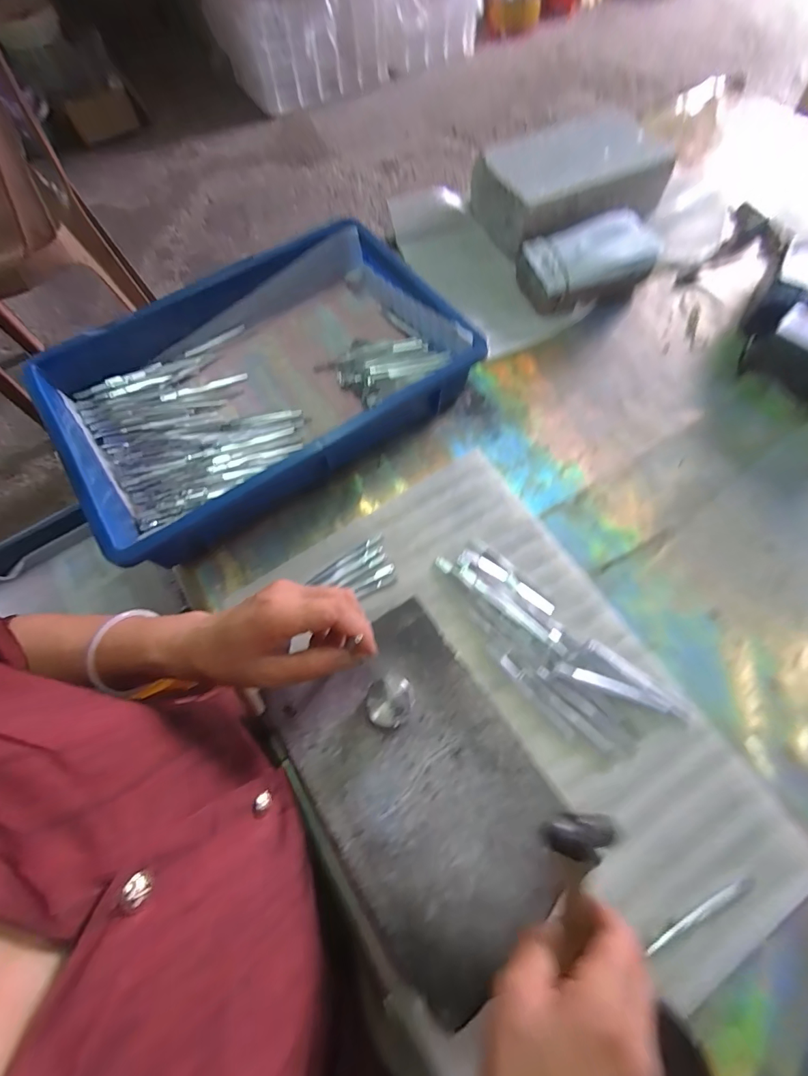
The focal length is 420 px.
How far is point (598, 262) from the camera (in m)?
0.541
